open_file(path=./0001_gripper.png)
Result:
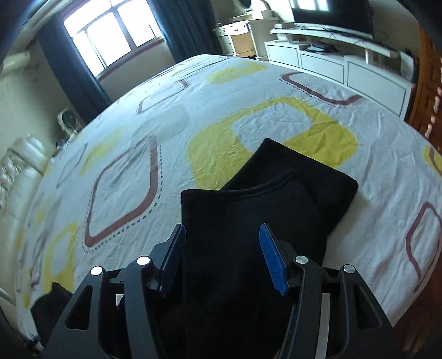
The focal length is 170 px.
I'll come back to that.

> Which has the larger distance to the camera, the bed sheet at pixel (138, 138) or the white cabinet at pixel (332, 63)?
The white cabinet
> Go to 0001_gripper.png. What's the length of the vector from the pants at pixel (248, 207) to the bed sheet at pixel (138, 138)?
40.4 centimeters
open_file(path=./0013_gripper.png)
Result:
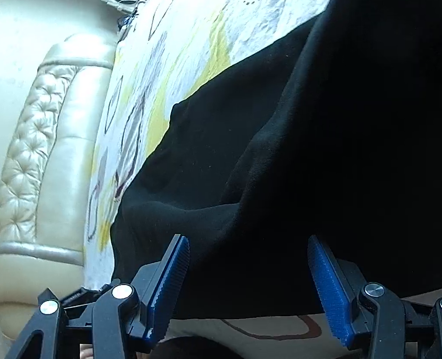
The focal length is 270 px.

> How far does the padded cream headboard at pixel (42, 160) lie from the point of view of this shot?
117.5 centimeters
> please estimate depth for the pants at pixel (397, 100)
9.6 centimeters
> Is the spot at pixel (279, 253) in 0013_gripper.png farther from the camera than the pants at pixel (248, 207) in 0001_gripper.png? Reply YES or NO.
NO
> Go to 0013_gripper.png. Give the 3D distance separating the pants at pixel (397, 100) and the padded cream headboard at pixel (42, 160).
149.2 centimeters
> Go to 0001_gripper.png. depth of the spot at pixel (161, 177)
28.9 centimeters
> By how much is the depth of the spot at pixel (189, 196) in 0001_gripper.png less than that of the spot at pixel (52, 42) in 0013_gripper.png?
149.8 centimeters
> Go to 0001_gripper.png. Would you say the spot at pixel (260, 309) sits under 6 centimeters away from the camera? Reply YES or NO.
NO
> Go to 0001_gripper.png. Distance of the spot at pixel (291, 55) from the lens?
113.1 centimeters
